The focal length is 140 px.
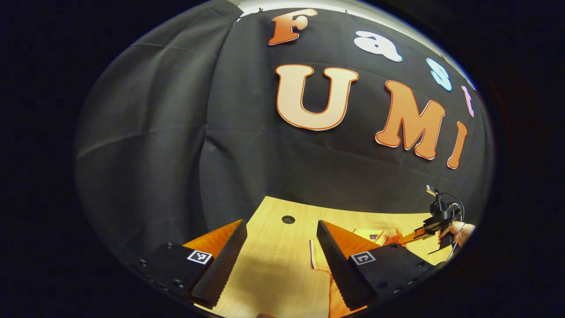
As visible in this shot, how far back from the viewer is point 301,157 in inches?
23.22

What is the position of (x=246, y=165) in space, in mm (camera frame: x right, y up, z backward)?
(-160, -13, -597)

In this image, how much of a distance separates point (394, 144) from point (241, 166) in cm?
65.9

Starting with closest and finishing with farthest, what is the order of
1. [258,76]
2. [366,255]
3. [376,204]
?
[366,255] → [258,76] → [376,204]

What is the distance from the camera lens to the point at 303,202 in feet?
2.189

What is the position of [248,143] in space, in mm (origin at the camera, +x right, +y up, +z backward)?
(-145, 93, -573)

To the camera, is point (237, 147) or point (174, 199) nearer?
point (174, 199)

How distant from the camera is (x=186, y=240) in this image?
425mm

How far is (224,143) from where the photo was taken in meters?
0.539

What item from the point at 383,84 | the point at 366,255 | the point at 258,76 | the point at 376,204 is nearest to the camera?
the point at 366,255

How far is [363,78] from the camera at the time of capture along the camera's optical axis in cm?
38.2

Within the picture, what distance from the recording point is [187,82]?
339 millimetres

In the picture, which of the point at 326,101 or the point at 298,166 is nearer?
the point at 326,101

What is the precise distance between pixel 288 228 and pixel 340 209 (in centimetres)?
31.4

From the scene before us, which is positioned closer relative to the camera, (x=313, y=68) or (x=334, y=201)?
(x=313, y=68)

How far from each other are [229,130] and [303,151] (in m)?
0.319

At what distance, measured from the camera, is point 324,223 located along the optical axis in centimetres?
13.2

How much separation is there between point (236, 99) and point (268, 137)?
0.230 meters

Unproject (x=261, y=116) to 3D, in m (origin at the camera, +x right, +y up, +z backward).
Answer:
(-0.091, 0.217, -0.554)

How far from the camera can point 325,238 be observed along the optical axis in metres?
0.111

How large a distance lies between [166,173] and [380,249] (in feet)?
1.814

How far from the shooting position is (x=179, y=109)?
0.357 meters

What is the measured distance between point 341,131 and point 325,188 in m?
0.294
